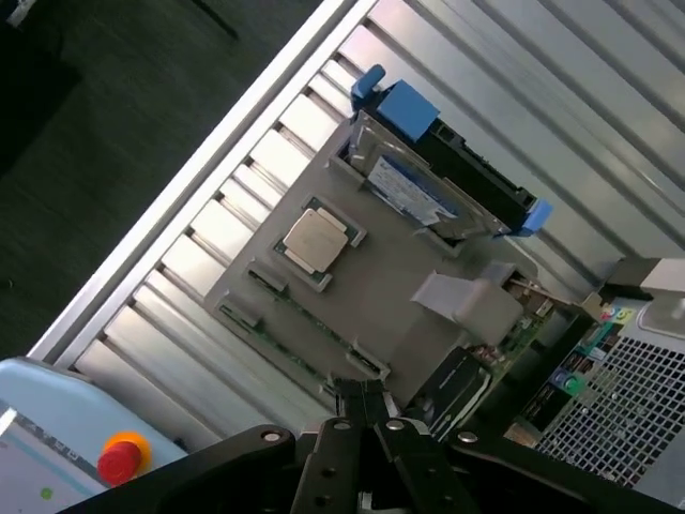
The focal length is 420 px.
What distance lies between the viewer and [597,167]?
0.378 meters

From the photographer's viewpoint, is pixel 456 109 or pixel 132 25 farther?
pixel 132 25

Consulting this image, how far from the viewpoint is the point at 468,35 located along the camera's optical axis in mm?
371

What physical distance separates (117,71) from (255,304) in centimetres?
116.4

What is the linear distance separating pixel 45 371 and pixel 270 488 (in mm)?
320

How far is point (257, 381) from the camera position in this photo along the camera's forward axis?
372 mm

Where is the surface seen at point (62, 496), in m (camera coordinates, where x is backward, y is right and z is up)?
(-0.333, -0.223, -0.187)

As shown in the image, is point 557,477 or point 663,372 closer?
point 557,477

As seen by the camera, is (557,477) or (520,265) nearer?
(557,477)

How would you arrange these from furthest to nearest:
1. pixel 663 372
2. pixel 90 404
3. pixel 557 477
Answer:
pixel 90 404
pixel 663 372
pixel 557 477

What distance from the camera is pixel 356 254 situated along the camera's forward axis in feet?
1.189

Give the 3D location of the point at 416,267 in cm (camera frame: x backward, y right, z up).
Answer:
(-36.5, 6.5, -0.5)

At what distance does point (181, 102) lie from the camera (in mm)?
1197

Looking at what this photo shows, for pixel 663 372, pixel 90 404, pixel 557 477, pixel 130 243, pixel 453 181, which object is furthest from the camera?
pixel 130 243

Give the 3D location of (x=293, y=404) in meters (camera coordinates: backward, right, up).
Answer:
(-0.372, -0.042, -0.126)

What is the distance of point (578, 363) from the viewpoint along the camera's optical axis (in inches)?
13.57

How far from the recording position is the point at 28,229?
118.9 cm

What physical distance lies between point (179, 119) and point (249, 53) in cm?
27.9

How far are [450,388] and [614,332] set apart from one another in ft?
0.477

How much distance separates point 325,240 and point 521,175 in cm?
18.6

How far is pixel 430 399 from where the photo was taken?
0.319 meters

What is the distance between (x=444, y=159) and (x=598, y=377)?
0.222 meters

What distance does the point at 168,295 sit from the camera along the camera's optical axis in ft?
1.205
